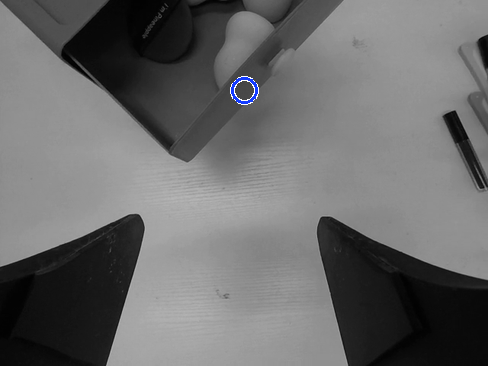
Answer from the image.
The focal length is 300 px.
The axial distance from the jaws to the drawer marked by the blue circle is 3.3 inches.
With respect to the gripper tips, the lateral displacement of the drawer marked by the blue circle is 0.3 inches right.
